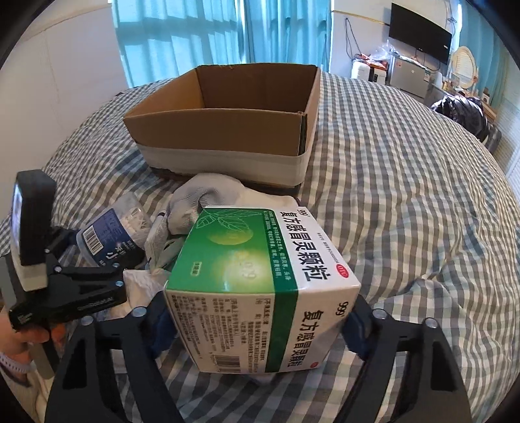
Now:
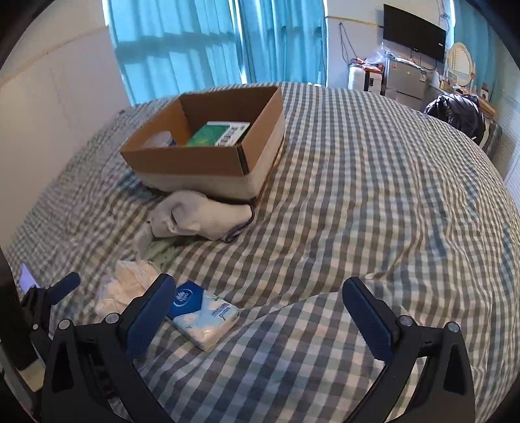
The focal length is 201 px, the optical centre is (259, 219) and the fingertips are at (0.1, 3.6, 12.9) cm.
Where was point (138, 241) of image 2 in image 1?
[152, 241]
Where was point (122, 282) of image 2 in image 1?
[130, 302]
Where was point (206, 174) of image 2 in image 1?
[244, 151]
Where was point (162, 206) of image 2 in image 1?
[184, 193]
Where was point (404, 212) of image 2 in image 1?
[445, 210]
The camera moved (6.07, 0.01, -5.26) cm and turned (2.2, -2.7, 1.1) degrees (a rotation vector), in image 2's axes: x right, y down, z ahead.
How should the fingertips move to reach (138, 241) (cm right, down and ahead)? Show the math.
Match in image 1: (152, 241)
Lens distortion: too large to triangulate
Depth by eye ≈ 22.2 cm
Right of the camera ≈ -15.5 cm
Down from the camera ≈ 2.9 cm
Offset = (right, down, depth) - fingertips = (-15.5, 2.9, 22.2) - (0.1, 3.6, 12.9) = (-15.6, -0.7, 9.3) cm
Between the fingers? no
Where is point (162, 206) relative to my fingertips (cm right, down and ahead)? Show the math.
Match in image 1: (184, 193)
Lens distortion: too large to triangulate
Depth by eye ≈ 23.9 cm
Right of the camera ≈ -12.5 cm
Down from the camera ≈ -1.7 cm
Offset = (right, down, depth) - fingertips = (-12.5, -1.7, 23.9) - (0.1, 3.6, 12.9) = (-12.6, -5.3, 11.0) cm
Between the fingers? no
